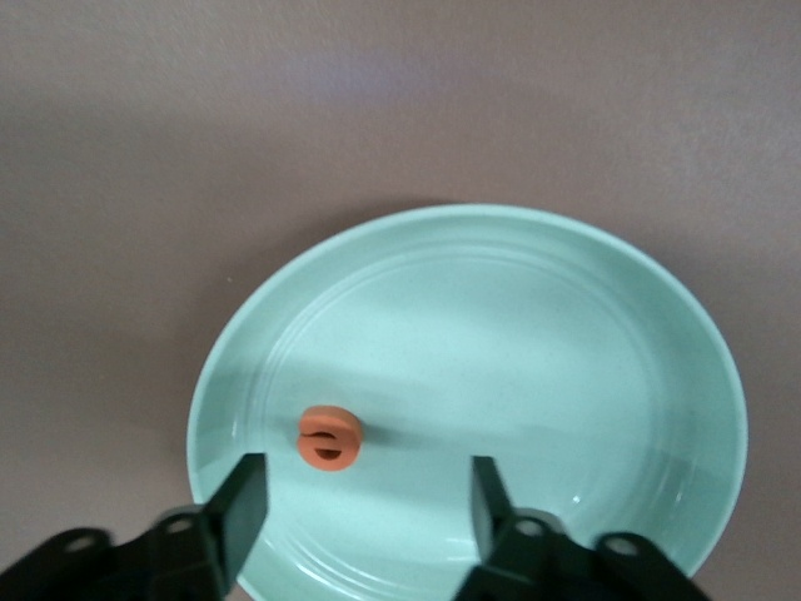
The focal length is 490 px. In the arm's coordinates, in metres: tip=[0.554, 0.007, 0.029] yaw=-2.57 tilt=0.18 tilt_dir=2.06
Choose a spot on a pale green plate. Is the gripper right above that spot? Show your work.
Pale green plate: at (513, 334)
Spot straight below the gripper: (376, 429)
Offset right in the image ≈ 0.053 m
Offset up in the image ≈ 0.041 m
Image right, in the arm's axes = (cos(yaw), sin(yaw)) = (cos(-2.57), sin(-2.57)) = (-0.841, -0.541)
Image up, in the arm's axes = (-sin(yaw), cos(yaw)) = (0.541, -0.841)
Move = offset right × image right + offset up × image up = 0.053 × (-0.841, -0.541) + 0.041 × (0.541, -0.841) = (-0.022, -0.063) m
Goal = tip + move = (0.554, 0.007) + (-0.022, -0.063) = (0.532, -0.056) m
Distance to move = √((-0.022)² + (-0.063)²) = 0.067 m
Lined up (within 0.02 m)? 0.067 ≥ 0.02, so no
